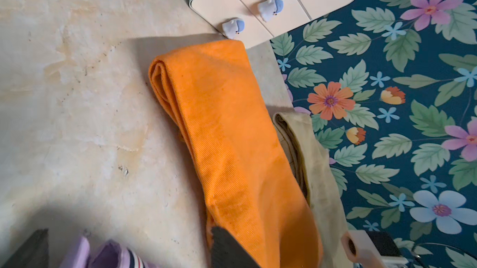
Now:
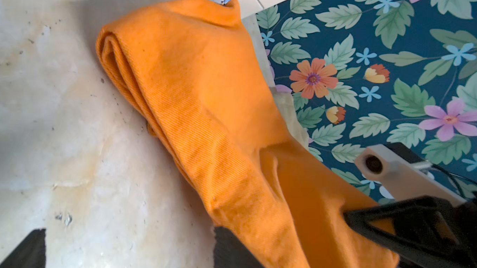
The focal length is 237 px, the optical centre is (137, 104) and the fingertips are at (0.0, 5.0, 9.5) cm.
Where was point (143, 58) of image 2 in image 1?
[181, 80]
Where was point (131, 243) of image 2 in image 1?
[167, 202]
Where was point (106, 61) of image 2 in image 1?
[154, 80]
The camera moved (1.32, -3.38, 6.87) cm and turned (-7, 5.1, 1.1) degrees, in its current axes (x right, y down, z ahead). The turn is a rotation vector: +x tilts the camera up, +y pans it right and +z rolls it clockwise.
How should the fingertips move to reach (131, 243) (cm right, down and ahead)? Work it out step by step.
In image 1: (167, 202)
Lens distortion: small
With the camera's turn undone = (167, 202) rotated by (7, -5.1, -1.1) degrees = (146, 169)
Parallax in y = 169 - 243 = -74 px
Pixels from centre = 169 - 104 = 65 px
Depth = (focal length · move down - pixels from centre · move ahead) / parallax = (237 · (-3.38) - 65 · 6.87) / (-74) = (-801.06 - 446.55) / (-74) = -1247.61 / (-74) = 16.9 cm
Right of the camera ≈ -0.4 cm
Down from the camera ≈ 9.3 cm
Offset = (right, down, depth) - fingertips = (-0.4, 9.3, 16.9) - (0.0, 5.0, 9.5) = (-0.4, 4.3, 7.4) cm
Would the fingertips close on that exact spot? no
